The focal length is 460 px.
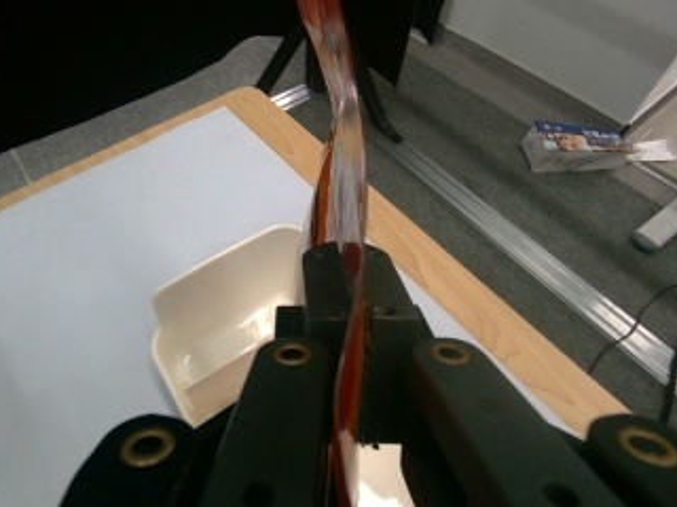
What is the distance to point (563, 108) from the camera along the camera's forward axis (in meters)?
1.513

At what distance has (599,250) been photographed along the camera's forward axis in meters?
1.248

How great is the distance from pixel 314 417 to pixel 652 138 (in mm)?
1710

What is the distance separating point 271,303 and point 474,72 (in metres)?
1.522

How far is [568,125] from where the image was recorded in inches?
54.27

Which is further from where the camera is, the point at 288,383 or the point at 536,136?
the point at 536,136

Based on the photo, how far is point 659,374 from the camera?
1069 mm

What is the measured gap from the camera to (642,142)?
4.677 feet

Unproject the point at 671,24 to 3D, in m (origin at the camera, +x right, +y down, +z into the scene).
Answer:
(0.818, -0.567, 1.198)

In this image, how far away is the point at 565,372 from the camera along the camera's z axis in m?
0.414

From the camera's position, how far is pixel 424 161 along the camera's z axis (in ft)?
4.617

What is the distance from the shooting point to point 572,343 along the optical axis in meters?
1.102

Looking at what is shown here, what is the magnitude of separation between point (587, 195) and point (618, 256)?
8.16 inches

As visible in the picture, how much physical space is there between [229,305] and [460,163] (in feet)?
3.843

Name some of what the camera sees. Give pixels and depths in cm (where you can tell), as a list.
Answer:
- bag (339, 159)
- tray (214, 317): 37.1 cm

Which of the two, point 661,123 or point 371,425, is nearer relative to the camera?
point 371,425

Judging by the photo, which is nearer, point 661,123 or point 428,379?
point 428,379

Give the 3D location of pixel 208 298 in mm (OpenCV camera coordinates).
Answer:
(-102, 35, 351)
